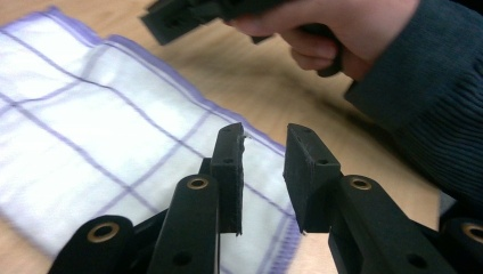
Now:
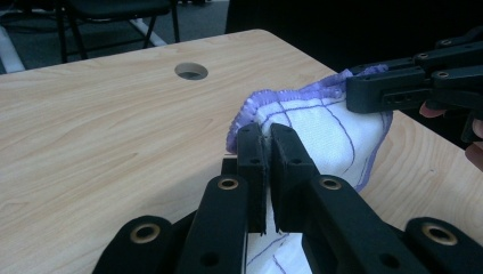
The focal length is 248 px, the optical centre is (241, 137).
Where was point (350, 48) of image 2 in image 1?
out of view
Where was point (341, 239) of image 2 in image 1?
on the gripper
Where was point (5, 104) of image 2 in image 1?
out of view
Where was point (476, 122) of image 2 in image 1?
moved
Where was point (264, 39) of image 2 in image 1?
out of view
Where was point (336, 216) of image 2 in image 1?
on the gripper
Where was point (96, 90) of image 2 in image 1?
out of view
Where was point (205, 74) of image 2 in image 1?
out of view
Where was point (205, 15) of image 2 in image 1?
out of view
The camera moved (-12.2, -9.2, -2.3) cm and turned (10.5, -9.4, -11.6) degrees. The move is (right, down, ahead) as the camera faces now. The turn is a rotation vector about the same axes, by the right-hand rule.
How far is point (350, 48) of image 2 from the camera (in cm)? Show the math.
In image 1: out of view, so can't triangulate
Depth by eye ≈ 83.3 cm
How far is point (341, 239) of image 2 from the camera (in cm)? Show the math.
In image 1: it moves with the camera, so can't triangulate
Depth by eye ≈ 5.2 cm
